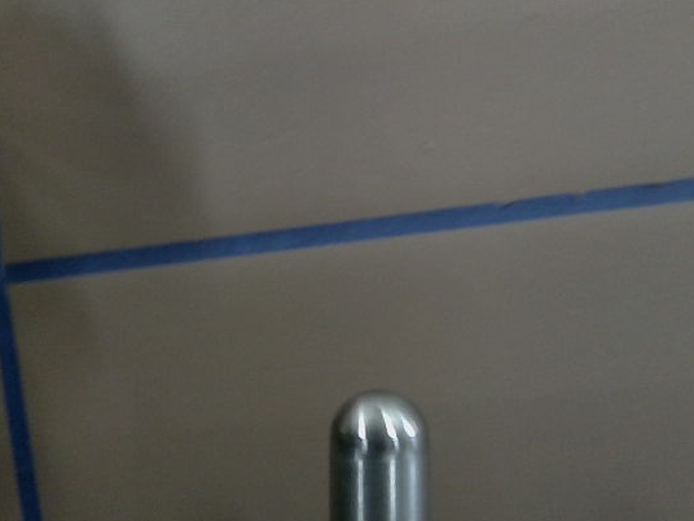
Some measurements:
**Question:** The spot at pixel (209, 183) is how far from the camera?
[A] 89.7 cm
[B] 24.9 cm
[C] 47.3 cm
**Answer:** B

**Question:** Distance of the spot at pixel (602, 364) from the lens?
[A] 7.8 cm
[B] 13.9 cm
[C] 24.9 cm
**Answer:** C

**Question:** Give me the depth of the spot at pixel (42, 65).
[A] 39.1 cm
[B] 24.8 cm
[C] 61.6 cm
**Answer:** B

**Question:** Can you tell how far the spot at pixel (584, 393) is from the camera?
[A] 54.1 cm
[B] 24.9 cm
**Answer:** B

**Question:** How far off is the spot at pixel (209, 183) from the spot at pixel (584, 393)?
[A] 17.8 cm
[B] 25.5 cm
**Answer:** A

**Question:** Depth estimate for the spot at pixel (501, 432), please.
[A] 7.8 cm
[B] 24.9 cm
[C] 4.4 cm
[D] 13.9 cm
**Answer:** B

